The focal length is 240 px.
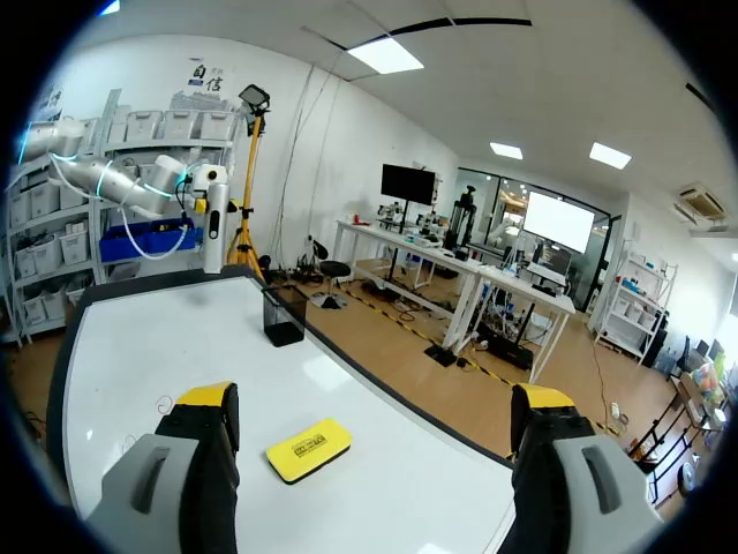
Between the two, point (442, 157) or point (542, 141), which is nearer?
point (542, 141)

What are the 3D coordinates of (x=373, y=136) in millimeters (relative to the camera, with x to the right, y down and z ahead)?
(-33, -2170, 3160)

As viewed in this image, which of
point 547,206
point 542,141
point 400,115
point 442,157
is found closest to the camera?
point 547,206

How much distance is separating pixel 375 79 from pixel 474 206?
8.878ft

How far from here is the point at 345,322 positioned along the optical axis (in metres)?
2.100

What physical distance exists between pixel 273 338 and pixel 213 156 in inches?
85.60

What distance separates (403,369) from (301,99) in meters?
2.984

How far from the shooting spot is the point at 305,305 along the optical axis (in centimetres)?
46.4

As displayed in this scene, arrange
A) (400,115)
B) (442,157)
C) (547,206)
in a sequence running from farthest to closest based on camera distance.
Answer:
(442,157) → (400,115) → (547,206)

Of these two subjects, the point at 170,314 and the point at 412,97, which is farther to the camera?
the point at 412,97

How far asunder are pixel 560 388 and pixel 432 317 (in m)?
1.544

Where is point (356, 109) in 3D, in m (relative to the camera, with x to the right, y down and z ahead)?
(-0.255, -2.409, 2.749)

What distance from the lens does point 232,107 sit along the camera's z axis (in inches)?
60.72

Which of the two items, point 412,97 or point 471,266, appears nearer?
point 471,266

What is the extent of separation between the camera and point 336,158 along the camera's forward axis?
2.875m

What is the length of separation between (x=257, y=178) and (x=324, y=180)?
92.4 centimetres

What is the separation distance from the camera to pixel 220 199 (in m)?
0.381

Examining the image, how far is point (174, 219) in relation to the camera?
5.245ft

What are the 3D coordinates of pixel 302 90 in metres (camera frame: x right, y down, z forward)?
(-0.846, -2.238, 2.088)

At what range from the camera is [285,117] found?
2.119 m

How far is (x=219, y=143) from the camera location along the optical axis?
1.324 metres

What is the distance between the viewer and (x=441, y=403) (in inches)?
54.08

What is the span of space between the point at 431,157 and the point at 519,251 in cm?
297.0
